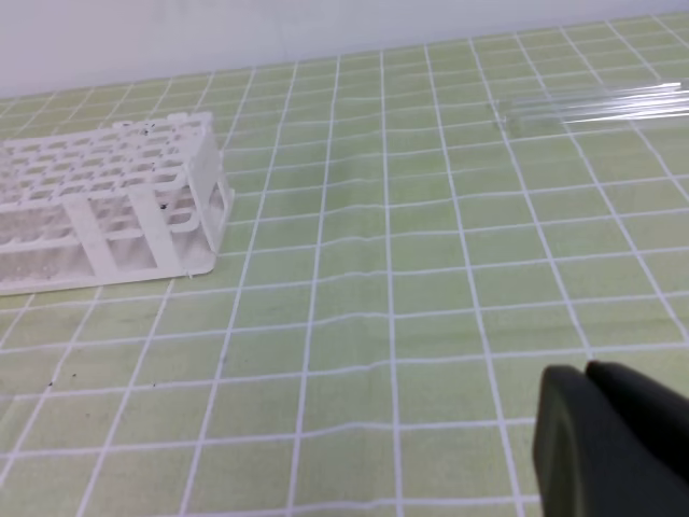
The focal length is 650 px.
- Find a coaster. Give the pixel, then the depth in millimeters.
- coaster not visible
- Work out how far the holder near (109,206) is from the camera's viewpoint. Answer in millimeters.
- roughly 398 mm
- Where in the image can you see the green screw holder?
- not in the image
